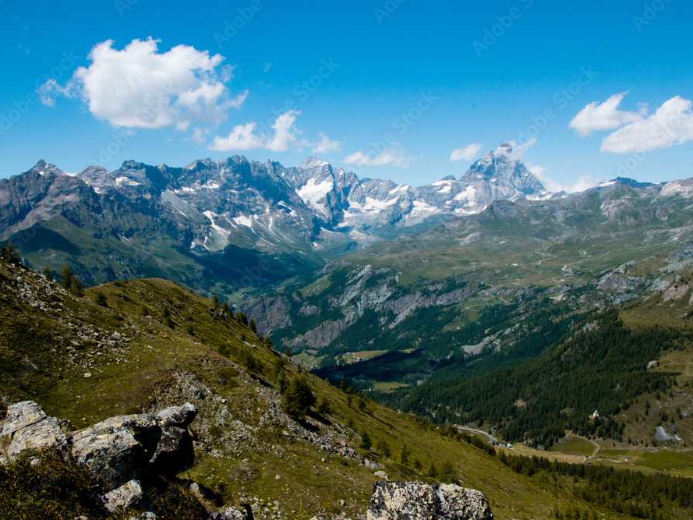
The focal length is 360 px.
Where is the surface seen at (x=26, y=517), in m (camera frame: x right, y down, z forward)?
(-13.58, 10.89, 14.84)

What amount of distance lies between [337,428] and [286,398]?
48.9 feet

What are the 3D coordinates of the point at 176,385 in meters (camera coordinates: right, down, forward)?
(-18.99, 14.00, 39.49)

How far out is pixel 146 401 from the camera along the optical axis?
35858 mm

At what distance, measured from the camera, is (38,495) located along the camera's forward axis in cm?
1592

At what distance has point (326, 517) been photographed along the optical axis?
1071 inches

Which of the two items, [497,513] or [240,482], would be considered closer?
[240,482]

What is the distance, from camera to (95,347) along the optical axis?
43039 millimetres

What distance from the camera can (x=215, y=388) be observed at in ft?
140

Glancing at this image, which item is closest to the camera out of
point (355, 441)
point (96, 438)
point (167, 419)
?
point (96, 438)

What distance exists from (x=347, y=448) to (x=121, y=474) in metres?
32.6

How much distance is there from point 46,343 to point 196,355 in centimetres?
1665

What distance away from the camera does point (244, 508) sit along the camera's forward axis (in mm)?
24745

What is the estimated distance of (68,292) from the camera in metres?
54.6

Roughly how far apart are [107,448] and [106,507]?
103 inches

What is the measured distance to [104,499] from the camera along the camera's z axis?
1722 cm

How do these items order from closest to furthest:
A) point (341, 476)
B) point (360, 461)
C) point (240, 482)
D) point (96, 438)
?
1. point (96, 438)
2. point (240, 482)
3. point (341, 476)
4. point (360, 461)

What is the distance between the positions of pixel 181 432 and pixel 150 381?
63.6ft

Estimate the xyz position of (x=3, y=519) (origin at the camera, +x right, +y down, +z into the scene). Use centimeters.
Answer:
(-1433, 1084, 1461)

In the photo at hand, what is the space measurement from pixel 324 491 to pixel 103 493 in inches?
757

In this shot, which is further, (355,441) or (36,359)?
(355,441)

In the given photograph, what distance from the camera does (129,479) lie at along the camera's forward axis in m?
18.6

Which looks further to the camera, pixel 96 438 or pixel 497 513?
pixel 497 513
